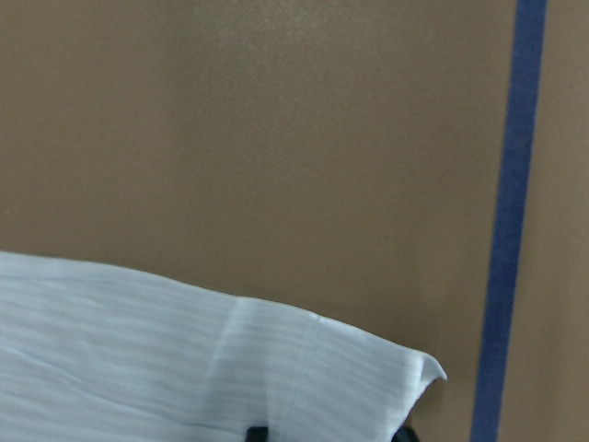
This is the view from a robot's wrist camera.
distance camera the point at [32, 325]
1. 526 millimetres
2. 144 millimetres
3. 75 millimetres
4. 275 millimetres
2.
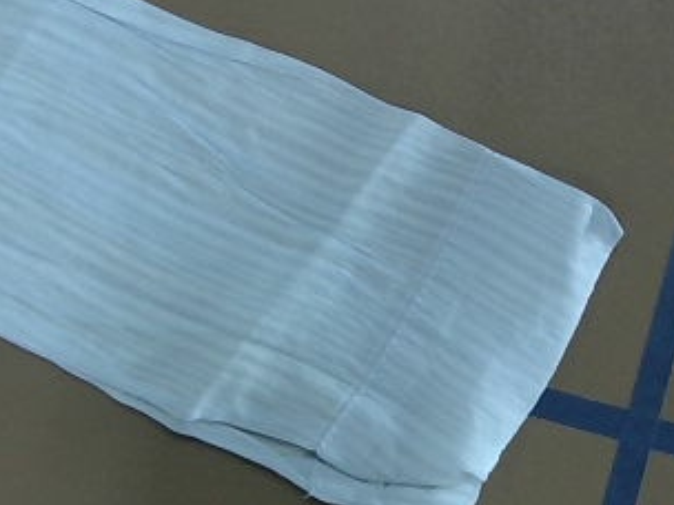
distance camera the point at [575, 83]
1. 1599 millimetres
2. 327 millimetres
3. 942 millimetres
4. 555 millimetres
2.
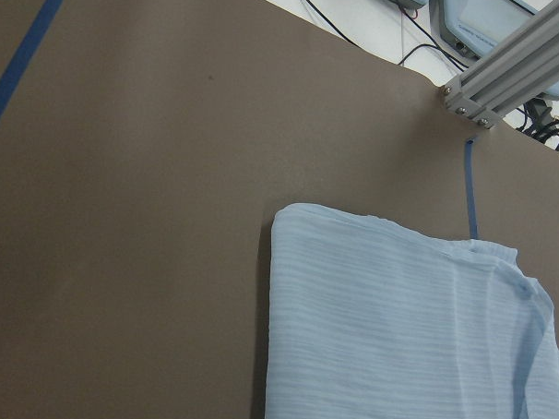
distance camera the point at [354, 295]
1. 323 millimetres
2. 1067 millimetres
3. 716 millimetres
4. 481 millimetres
1.
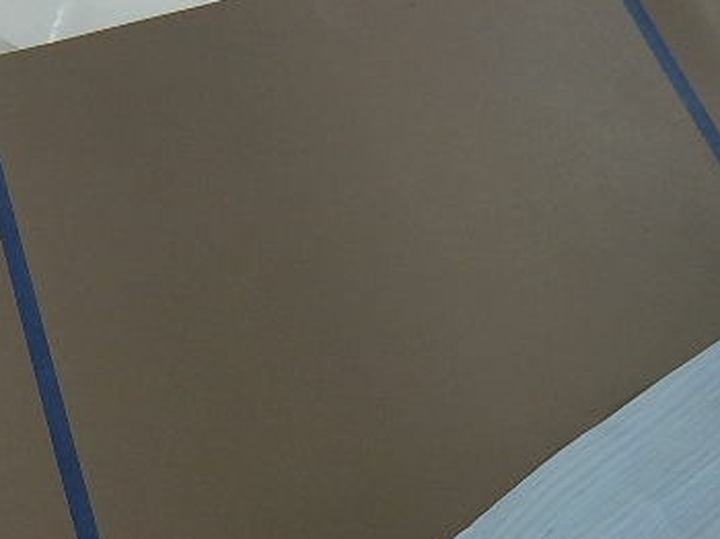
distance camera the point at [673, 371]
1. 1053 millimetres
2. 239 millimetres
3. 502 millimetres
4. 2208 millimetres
3.
